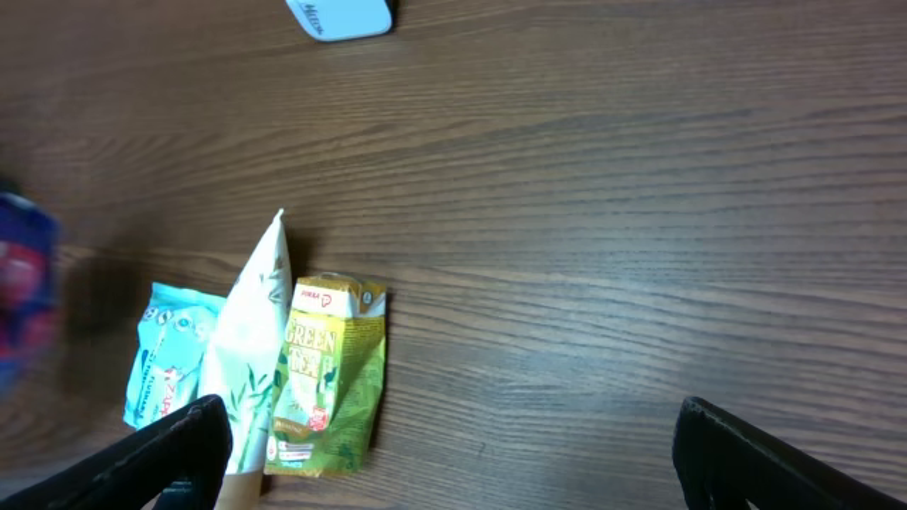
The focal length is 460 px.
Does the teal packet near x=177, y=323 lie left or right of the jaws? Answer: The teal packet near x=177, y=323? left.
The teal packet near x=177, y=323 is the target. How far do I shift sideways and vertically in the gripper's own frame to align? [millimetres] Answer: It's 219 mm to the left and 132 mm down in the gripper's frame.
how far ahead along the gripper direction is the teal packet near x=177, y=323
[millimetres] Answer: 235 mm along the approach axis.
